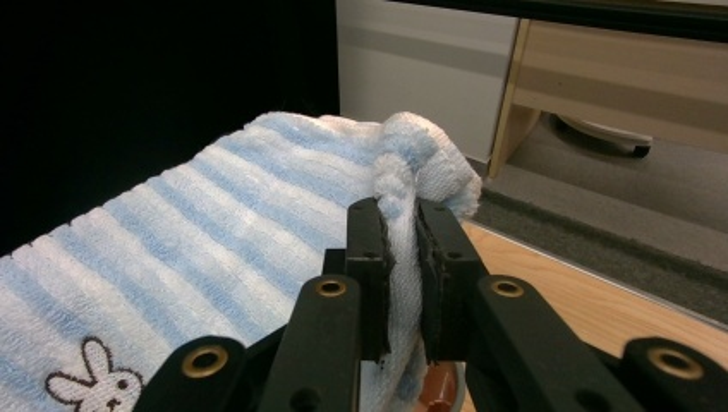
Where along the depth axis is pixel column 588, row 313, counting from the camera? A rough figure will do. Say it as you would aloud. Thirteen inches
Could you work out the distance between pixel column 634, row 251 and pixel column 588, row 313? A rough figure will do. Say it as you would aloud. Forty-two inches
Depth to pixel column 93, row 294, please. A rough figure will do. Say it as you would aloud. Four inches
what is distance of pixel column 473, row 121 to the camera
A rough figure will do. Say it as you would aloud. Fifty-four inches
